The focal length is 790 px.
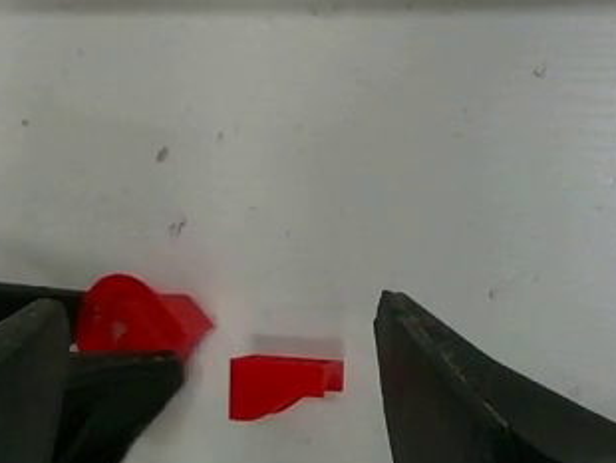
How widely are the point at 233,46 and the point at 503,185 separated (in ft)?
0.339

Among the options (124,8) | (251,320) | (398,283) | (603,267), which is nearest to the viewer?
(603,267)

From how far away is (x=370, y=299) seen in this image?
0.790 ft

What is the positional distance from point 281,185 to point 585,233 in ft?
0.306

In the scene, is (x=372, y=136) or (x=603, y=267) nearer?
(x=603, y=267)

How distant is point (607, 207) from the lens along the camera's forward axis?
21.4 centimetres

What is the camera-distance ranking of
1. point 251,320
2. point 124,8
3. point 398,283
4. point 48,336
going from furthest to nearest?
1. point 124,8
2. point 251,320
3. point 398,283
4. point 48,336

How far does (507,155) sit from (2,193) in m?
0.198

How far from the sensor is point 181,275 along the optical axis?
270 mm

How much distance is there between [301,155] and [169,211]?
5.3cm

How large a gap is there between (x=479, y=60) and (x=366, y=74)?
0.114 feet

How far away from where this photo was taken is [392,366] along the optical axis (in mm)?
134

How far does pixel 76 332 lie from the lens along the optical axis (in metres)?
0.266

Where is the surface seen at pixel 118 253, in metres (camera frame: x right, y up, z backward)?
(-0.069, -0.008, -0.283)

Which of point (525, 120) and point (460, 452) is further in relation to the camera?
point (525, 120)

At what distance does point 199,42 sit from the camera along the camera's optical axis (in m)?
0.273

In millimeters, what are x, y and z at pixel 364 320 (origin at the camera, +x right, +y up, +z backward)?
(17, -27, -241)

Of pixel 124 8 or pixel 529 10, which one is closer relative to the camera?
pixel 529 10

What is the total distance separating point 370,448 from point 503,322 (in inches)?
2.16

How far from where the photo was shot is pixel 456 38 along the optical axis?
23.4 centimetres

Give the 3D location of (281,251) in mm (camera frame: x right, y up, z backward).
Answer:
(-9, -6, -254)

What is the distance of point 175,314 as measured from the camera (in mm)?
255

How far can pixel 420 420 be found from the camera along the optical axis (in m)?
0.113
